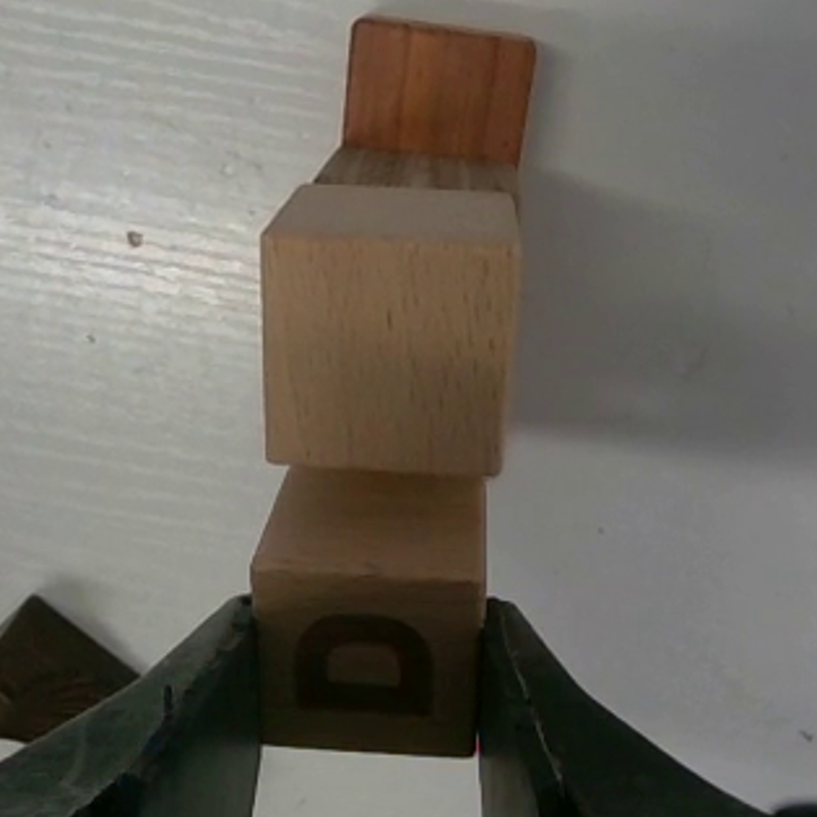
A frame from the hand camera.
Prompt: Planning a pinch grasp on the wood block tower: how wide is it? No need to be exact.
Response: About 1 inch

